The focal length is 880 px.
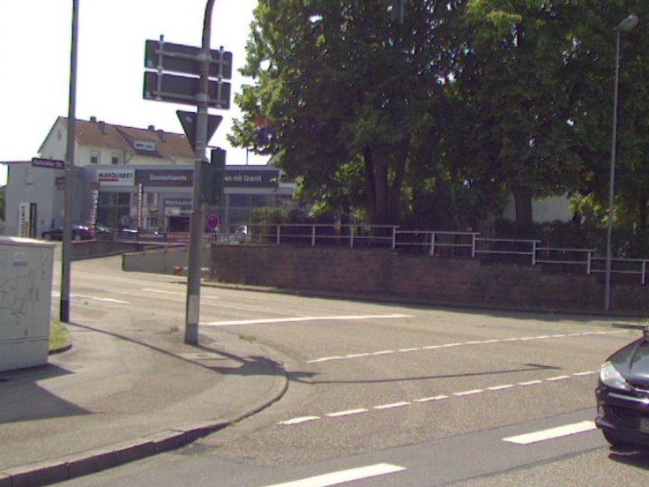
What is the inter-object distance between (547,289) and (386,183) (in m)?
10.2

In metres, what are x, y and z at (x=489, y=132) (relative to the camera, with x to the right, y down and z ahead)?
(7.37, -4.72, 39.40)

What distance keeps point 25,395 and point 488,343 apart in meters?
10.00

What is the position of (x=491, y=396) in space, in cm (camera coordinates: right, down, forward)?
(197, 174, 1033)

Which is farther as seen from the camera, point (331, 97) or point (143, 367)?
point (331, 97)

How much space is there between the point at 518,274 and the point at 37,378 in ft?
81.8

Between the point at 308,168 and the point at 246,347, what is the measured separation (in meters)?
24.4

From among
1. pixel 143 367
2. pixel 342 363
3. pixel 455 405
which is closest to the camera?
pixel 455 405

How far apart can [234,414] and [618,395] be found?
3.69 m

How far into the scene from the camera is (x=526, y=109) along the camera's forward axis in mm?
33106

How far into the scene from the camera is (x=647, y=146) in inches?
1343

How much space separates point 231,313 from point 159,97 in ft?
28.4

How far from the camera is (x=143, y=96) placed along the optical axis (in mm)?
14063

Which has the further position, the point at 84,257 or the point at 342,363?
the point at 84,257

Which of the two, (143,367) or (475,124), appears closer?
(143,367)

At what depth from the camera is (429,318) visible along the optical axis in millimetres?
22777

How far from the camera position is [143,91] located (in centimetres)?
1409

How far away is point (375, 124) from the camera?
108 feet

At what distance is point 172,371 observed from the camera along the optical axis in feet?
36.8

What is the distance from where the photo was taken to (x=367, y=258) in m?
34.2

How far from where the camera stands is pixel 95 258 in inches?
2041

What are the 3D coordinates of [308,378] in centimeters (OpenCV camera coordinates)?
(-22, 177, 1190)

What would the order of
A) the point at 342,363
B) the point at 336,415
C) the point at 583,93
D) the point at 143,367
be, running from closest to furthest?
the point at 336,415 → the point at 143,367 → the point at 342,363 → the point at 583,93
